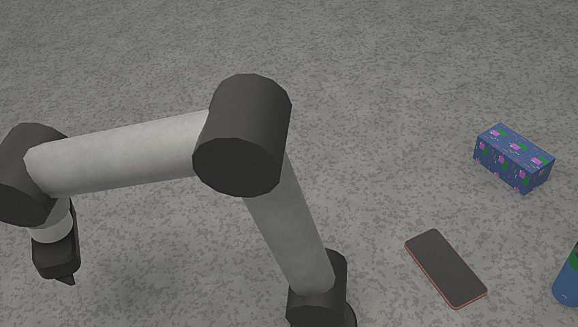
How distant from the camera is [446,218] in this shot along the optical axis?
36.93 inches

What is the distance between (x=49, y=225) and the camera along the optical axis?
0.599 m

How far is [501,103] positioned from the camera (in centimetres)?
114.0

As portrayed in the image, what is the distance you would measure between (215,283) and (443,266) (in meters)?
0.431

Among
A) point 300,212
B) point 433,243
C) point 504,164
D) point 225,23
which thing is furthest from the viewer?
point 225,23

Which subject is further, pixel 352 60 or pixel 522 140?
pixel 352 60

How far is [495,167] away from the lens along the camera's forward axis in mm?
983

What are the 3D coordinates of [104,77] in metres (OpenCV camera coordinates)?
(-0.570, -0.266, 1.447)

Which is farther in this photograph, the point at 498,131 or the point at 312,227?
the point at 498,131

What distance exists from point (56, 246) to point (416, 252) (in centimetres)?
61.3

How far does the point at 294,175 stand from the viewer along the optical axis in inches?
20.43

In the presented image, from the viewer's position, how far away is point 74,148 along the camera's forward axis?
50.6 cm

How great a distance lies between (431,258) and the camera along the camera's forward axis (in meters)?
0.872

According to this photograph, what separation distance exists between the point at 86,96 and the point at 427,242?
105.7cm

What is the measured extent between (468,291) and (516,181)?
0.888 ft

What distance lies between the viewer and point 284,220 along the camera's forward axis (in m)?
0.529

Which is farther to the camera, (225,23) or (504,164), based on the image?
(225,23)

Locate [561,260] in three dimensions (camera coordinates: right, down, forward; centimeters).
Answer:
(49.2, 17.5, 84.5)

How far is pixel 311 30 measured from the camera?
1474 mm

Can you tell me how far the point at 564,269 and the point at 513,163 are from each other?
245 mm

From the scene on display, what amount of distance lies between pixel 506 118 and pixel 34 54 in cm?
149.2

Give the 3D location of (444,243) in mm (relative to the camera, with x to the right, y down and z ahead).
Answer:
(296, 152, 890)

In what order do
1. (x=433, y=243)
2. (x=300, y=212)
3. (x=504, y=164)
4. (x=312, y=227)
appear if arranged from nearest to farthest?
(x=300, y=212), (x=312, y=227), (x=433, y=243), (x=504, y=164)
